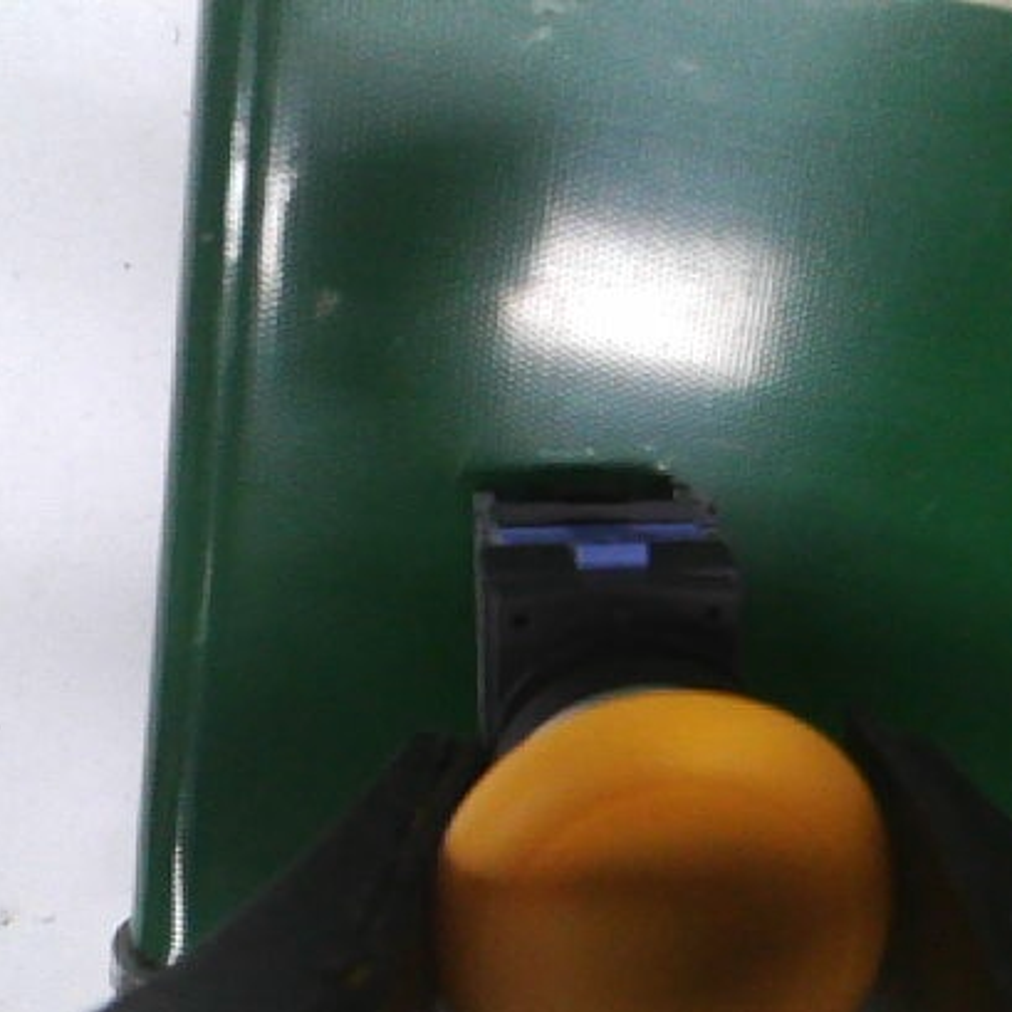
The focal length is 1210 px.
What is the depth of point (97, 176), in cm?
21.4
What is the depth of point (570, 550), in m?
0.136
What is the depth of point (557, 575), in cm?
13.2
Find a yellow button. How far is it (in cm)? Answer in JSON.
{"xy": [666, 867], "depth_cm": 9.5}
